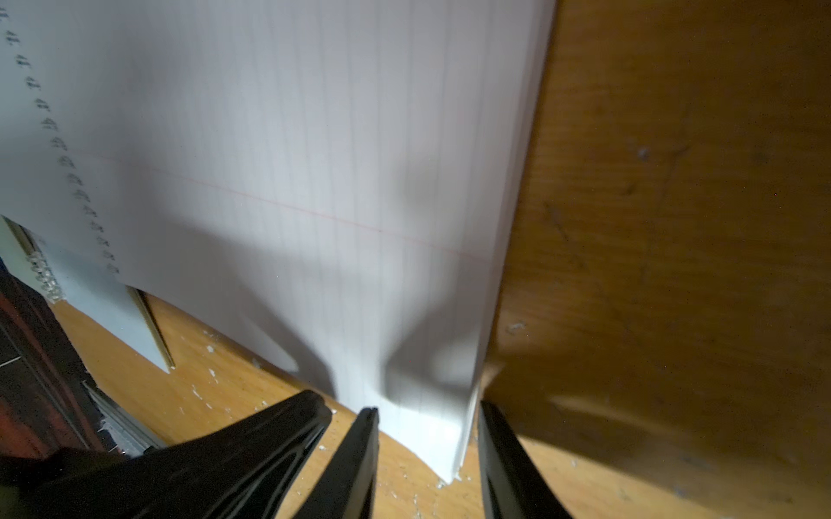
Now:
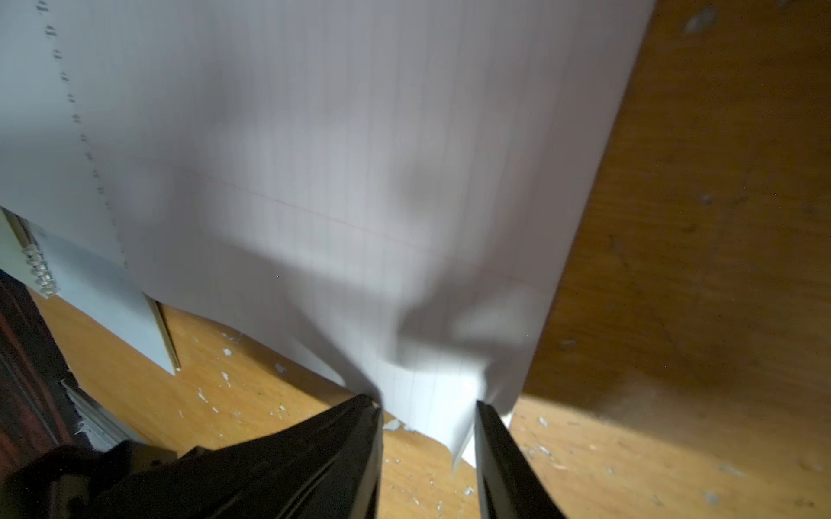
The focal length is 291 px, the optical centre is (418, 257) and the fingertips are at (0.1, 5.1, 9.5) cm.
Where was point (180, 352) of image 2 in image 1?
[172, 350]
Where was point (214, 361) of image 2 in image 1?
[201, 358]
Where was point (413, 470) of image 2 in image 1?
[387, 464]
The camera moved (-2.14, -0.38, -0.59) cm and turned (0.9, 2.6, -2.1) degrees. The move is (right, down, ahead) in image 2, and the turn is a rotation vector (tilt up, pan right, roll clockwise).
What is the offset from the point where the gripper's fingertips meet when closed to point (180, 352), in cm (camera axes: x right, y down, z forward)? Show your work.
Match in image 1: (172, 350)
Lens distortion: small
With the camera's turn undone = (172, 350) rotated by (-0.9, -2.6, 2.1) degrees = (144, 349)
Disparity in x = 144 - 180 = -36 px
Pixels from centre = 144 - 418 = -274 px
Depth = (focal length · move right - pixels from centre · move ahead) / disparity = (291 · (-2.14) - (-274) · (-0.59)) / (-36) = (-622.74 - 161.66) / (-36) = -784.4 / (-36) = 21.8 cm
Right of the camera ≈ -17.9 cm
Down from the camera ≈ 6.6 cm
Offset = (right, down, depth) - fingertips = (-17.9, 6.6, 21.8) - (0.1, 5.1, 9.5) = (-18.0, 1.5, 12.3) cm
Would closing now pinch that exact spot? no
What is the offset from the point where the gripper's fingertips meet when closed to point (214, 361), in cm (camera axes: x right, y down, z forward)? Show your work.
Match in image 1: (201, 358)
Lens distortion: small
With the camera's turn undone = (201, 358) rotated by (-0.9, -2.6, 2.1) degrees = (175, 358)
Disparity in x = 175 - 214 = -39 px
Pixels from centre = 175 - 418 = -243 px
Depth = (focal length · move right - pixels from centre · move ahead) / disparity = (291 · (-2.14) - (-243) · (-0.59)) / (-39) = (-622.74 - 143.37) / (-39) = -766.11 / (-39) = 19.6 cm
Right of the camera ≈ -13.8 cm
Down from the camera ≈ 6.5 cm
Offset = (right, down, depth) - fingertips = (-13.8, 6.5, 19.6) - (0.1, 5.1, 9.5) = (-13.9, 1.4, 10.1) cm
Would closing now pinch that exact spot? no
